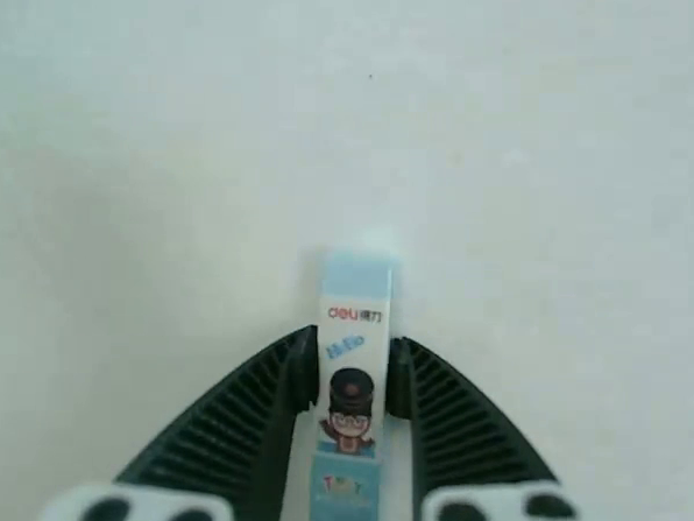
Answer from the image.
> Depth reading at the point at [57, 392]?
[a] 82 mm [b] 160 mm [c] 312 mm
b
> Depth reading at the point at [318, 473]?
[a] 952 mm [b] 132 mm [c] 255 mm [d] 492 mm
b
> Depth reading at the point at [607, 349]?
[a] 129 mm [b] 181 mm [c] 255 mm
a
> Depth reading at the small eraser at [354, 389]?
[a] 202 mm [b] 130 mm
b
